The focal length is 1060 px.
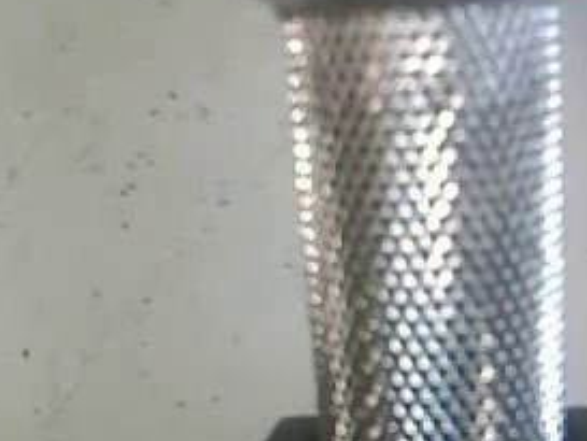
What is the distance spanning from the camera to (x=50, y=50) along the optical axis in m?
0.184

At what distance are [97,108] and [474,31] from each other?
0.109 metres

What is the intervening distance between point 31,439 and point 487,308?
0.419 ft

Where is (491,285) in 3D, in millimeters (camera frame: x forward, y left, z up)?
(88, -17, -5)

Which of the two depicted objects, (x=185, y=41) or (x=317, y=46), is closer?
(x=317, y=46)

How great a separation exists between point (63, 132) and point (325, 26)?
105 mm

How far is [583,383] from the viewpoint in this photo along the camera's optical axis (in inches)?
6.72

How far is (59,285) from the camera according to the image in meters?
0.189

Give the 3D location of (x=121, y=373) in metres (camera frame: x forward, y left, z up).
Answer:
(0.189, 0.030, -0.027)

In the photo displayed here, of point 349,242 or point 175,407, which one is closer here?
point 349,242

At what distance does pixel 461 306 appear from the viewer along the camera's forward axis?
8.8 cm

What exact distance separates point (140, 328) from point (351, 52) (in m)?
0.110

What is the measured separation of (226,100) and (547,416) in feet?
0.325

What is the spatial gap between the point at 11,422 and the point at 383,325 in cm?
12.3

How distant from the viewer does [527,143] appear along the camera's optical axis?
87mm

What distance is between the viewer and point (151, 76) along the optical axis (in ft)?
0.591

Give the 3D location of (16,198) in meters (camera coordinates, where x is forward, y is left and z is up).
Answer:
(0.189, 0.047, 0.003)

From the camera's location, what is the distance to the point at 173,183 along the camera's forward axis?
0.182 metres

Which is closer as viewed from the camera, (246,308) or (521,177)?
(521,177)

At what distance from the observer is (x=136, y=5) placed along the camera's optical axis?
0.587 feet

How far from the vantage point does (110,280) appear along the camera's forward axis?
0.187 meters
